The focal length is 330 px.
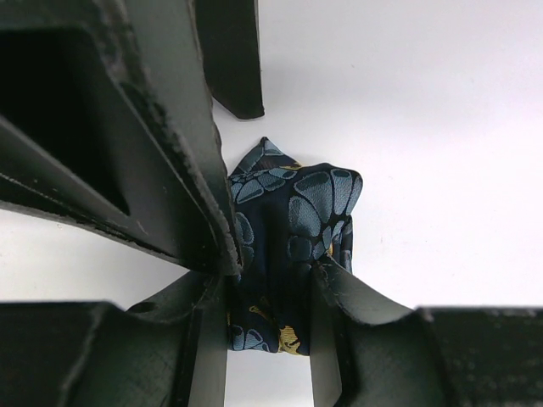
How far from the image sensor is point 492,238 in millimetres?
165

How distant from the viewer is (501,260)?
0.166 m

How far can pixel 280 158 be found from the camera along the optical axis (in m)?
0.145

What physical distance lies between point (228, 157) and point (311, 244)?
6.4 cm

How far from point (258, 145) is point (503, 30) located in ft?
0.407

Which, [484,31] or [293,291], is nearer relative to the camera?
[293,291]

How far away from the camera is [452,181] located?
0.532 feet

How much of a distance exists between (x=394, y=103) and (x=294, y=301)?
10.3 centimetres

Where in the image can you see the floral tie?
(305, 213)

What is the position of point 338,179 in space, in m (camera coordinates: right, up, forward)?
(0.027, 0.011, 0.130)

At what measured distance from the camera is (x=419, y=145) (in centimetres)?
16.0

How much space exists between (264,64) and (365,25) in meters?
0.050

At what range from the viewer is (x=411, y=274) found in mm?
169

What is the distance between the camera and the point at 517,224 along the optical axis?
164 millimetres

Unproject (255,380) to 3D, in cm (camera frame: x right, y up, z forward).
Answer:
(-0.7, -9.2, 17.9)

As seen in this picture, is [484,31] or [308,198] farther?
[484,31]

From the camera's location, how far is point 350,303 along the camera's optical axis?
0.257 feet

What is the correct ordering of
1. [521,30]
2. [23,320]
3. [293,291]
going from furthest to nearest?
[521,30] > [293,291] > [23,320]
